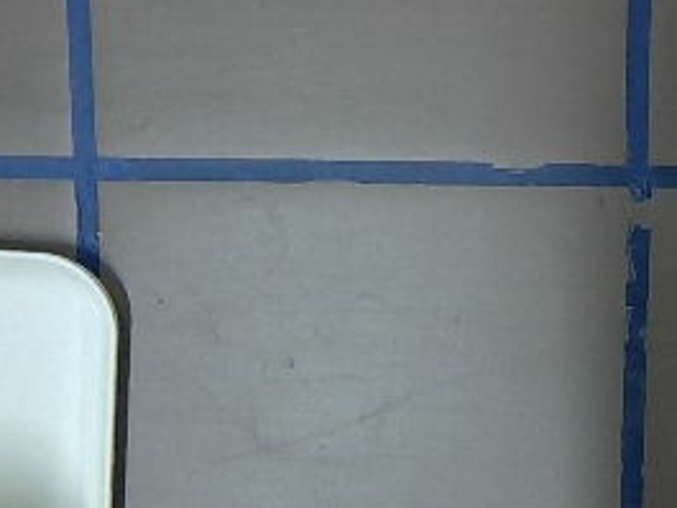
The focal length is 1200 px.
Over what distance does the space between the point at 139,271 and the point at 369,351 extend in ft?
0.347

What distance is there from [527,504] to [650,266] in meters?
0.122

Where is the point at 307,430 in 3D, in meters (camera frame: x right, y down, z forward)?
(-0.013, 0.078, 0.548)

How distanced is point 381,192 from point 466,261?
47 millimetres

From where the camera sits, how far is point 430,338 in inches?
20.85

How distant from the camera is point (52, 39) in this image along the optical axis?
1.716ft

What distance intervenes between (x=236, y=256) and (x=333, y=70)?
92 millimetres

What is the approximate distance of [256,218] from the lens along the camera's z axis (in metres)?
0.529

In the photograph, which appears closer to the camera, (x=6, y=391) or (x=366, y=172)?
(x=366, y=172)

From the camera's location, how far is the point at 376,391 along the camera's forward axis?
1.768 ft

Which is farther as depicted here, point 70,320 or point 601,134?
point 70,320

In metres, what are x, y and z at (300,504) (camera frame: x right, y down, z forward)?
(-0.016, 0.112, 0.556)

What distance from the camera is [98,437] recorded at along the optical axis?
55.9cm

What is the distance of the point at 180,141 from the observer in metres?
0.525

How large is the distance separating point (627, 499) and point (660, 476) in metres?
0.018

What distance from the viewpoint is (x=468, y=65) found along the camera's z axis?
49.9 cm

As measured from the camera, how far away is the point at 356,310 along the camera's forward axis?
0.532m

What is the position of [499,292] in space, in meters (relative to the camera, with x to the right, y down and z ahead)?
(0.070, 0.017, 0.520)

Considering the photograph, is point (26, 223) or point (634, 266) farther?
point (26, 223)

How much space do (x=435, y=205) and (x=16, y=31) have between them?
0.626 feet

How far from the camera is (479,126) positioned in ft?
1.655
